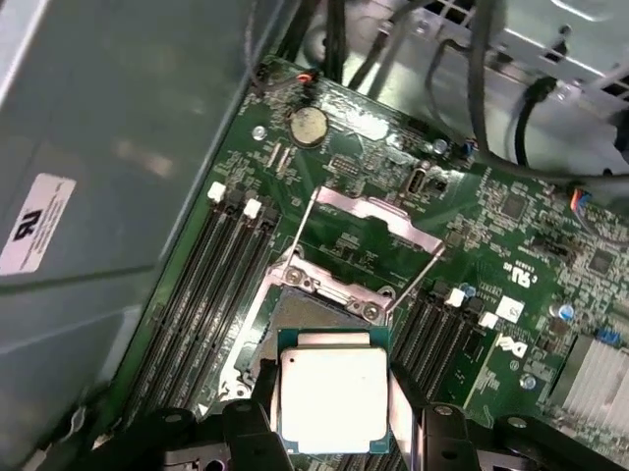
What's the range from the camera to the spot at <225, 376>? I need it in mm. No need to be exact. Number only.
221
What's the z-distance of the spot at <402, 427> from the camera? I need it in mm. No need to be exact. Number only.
125
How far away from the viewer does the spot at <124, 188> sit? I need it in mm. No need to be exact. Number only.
148
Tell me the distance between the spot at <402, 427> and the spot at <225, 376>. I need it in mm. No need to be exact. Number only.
125
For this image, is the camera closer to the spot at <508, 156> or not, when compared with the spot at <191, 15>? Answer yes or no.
no
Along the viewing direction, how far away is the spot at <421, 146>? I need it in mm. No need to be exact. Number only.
221
